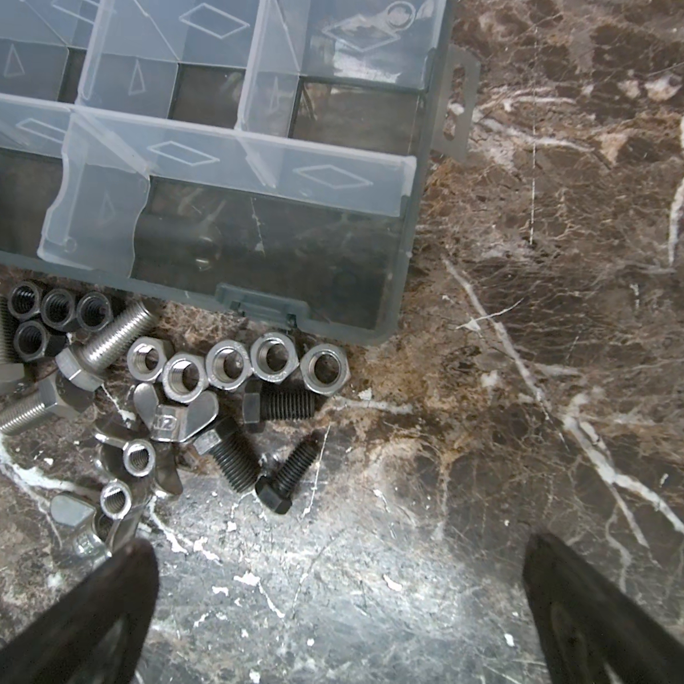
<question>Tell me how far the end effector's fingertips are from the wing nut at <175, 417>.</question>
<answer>12.8 centimetres</answer>
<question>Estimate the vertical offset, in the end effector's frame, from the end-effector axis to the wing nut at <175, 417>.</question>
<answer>down 3.2 centimetres</answer>
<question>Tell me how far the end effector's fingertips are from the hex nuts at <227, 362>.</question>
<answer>13.3 centimetres</answer>
